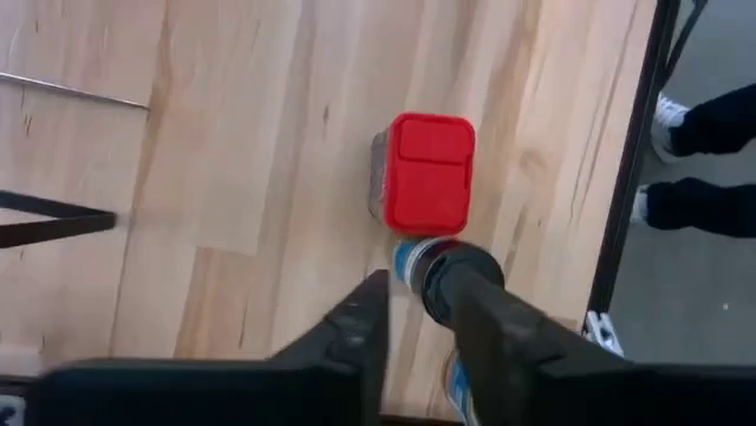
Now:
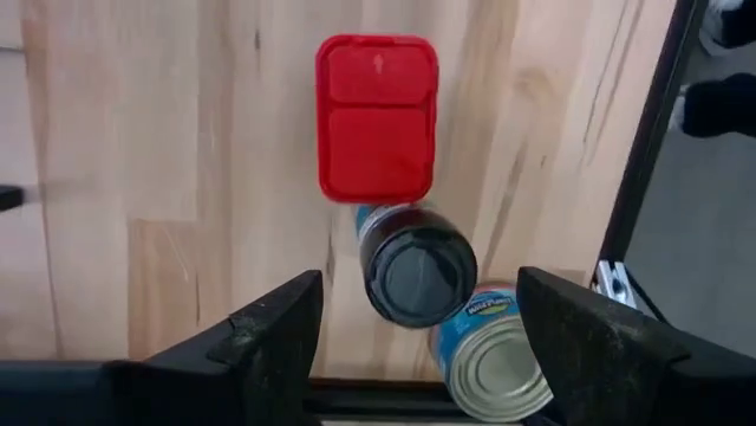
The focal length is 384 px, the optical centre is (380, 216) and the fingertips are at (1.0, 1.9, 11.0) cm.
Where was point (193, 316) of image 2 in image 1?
[237, 336]
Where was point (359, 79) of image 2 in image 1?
[422, 143]
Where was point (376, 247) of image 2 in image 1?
[427, 267]
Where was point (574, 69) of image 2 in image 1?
[562, 153]
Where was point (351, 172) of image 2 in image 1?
[411, 208]
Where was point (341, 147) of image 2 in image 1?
[405, 189]
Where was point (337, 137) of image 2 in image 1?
[402, 182]
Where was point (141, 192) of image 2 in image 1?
[213, 225]
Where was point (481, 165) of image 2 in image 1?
[491, 222]
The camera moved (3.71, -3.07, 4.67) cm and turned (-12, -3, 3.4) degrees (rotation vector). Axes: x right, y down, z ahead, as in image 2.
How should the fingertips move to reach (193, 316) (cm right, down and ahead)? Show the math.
Match in image 1: (237, 336)
Lens distortion: small
Corrected for the turn = (237, 336) rotated by (12, 3, -3.4) degrees = (270, 258)
Shift in x = 270 - 193 = 77 px
Pixels from centre = 270 - 380 = -110 px
Depth = (focal length * move right - pixels from centre * move ahead) / shift = (384 * 3.71 - (-110) * 4.67) / 77 = (1424.64 - (-513.7)) / 77 = 1938.34 / 77 = 25.2 cm
Right of the camera ≈ -12.4 cm
Down from the camera ≈ 6.6 cm
From the fingertips = (right, down, depth) - fingertips = (-12.4, 6.6, 25.2) - (1.0, 1.9, 11.0) = (-13.4, 4.7, 14.2) cm
Would the fingertips close on that exact spot? no
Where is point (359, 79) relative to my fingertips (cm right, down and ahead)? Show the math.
Match in image 1: (422, 143)
Lens distortion: small
Corrected for the turn = (422, 143) rotated by (12, 3, -3.4) degrees = (439, 51)
Shift in x = 439 - 359 = 80 px
Pixels from centre = 439 - 380 = 59 px
Depth = (focal length * move right - pixels from centre * move ahead) / shift = (384 * 3.71 - 59 * 4.67) / 80 = (1424.64 - 275.53) / 80 = 1149.11 / 80 = 14.4 cm
Right of the camera = (x - centre x) * depth / focal length = (359 - 380) * 14.4 / 384 = -0.8 cm
Down from the camera = (y - centre y) * depth / focal length = (79 - 216) * 14.4 / 384 = -5.1 cm
From the fingertips = (right, down, depth) - fingertips = (-0.8, -5.1, 14.4) - (1.0, 1.9, 11.0) = (-1.8, -7.0, 3.4) cm
Would the fingertips close on that exact spot? no
